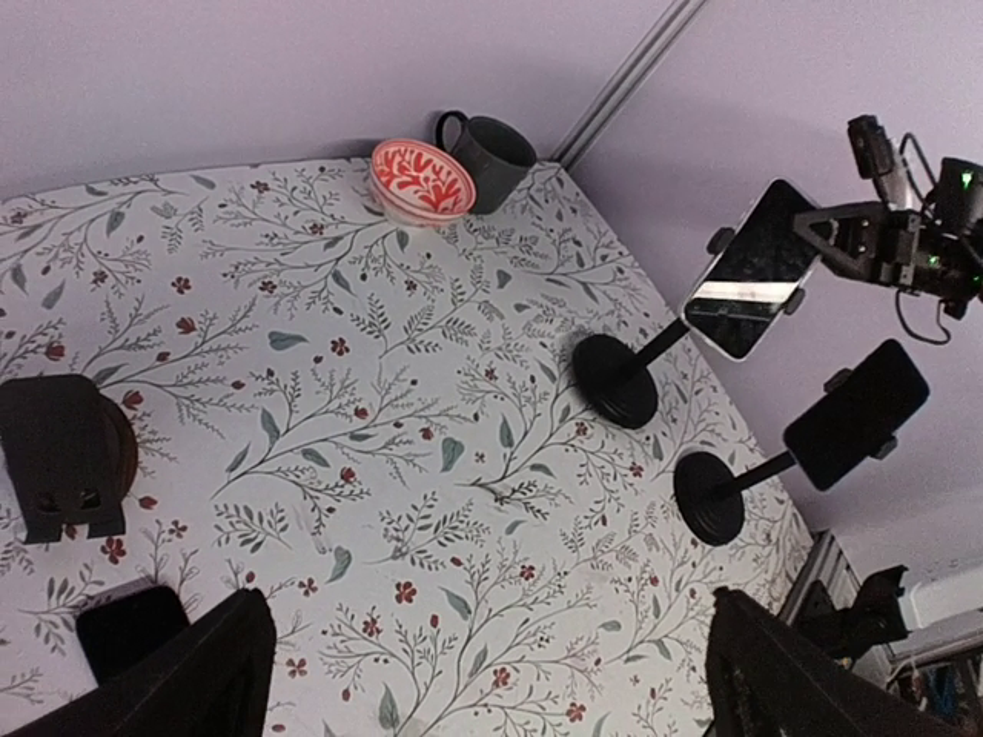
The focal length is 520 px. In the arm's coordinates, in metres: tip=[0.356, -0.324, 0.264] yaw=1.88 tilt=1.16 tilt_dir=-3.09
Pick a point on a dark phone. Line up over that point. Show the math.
Dark phone: at (128, 628)
Going straight down, the gripper lands at: (282, 662)
Gap right in the image ≈ -0.097 m
Gap up in the image ≈ -0.002 m
Image right, in the arm's axes = (cos(yaw), sin(yaw)) = (cos(1.88), sin(1.88)) = (-0.304, 0.953)
Image up, in the arm's axes = (-sin(yaw), cos(yaw)) = (-0.953, -0.304)
Move = gap right × image right + gap up × image up = -0.097 × (-0.304, 0.953) + (-0.002) × (-0.953, -0.304) = (0.031, -0.092) m
Goal = tip + move = (0.356, -0.324) + (0.031, -0.092) = (0.387, -0.416) m
Distance to move = √(0.031² + (-0.092)²) = 0.097 m
Lined up before moving (within 0.02 m)? 0.097 ≥ 0.02, so no
